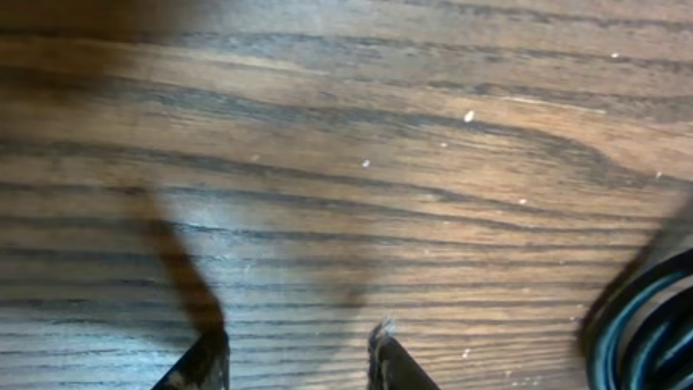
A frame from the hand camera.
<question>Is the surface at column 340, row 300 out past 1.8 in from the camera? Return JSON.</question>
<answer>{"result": true}</answer>
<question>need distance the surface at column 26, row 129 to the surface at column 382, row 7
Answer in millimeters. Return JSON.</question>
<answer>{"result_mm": 51}</answer>
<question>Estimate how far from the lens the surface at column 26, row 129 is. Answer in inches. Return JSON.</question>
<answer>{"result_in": 2.5}</answer>
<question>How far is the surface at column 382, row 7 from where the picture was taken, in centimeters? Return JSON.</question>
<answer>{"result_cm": 7.3}</answer>
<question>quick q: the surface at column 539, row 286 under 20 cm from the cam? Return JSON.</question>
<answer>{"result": true}</answer>
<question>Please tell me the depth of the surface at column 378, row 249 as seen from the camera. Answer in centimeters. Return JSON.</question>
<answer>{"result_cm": 9.9}</answer>
